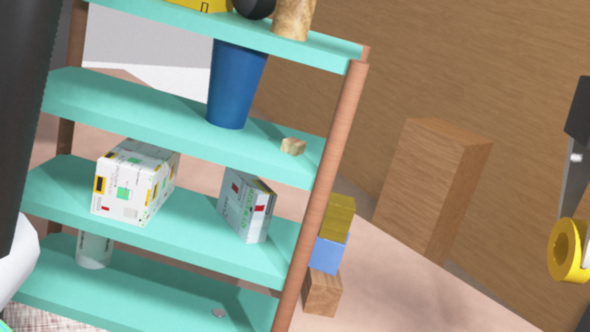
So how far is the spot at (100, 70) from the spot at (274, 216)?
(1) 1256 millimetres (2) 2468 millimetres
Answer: 1
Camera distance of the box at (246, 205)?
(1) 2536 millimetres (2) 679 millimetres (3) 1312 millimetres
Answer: 2
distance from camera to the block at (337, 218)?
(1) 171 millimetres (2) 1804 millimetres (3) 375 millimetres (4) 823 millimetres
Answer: 4
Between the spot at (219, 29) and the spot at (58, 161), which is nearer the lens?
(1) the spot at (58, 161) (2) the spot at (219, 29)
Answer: 2
